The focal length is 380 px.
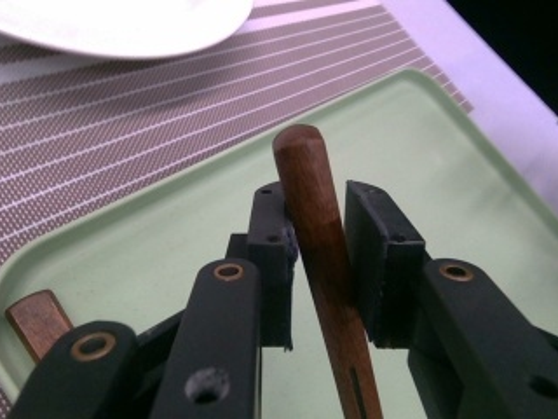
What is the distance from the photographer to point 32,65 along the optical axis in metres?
0.199

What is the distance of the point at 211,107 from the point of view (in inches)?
9.48

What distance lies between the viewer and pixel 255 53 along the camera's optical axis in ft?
0.933

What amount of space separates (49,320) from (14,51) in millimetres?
148

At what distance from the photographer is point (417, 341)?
0.077 metres

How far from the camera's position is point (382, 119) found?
0.310 metres

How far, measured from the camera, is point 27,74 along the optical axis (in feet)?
0.643

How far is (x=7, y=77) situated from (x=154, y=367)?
0.195 meters

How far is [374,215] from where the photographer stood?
8.5 centimetres

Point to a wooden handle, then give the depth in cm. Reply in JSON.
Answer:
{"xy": [313, 210], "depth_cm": 8.5}

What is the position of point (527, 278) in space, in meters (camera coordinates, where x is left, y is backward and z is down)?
(-0.197, -0.298, 0.055)

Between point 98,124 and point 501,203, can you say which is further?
point 501,203

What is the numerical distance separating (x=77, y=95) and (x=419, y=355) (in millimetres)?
208

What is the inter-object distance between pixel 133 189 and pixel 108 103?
0.179ft

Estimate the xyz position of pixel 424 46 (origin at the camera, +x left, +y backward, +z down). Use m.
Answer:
(-0.159, -0.411, -0.178)

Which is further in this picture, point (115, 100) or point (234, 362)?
point (115, 100)

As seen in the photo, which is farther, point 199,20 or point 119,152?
point 199,20

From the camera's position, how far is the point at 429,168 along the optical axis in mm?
308
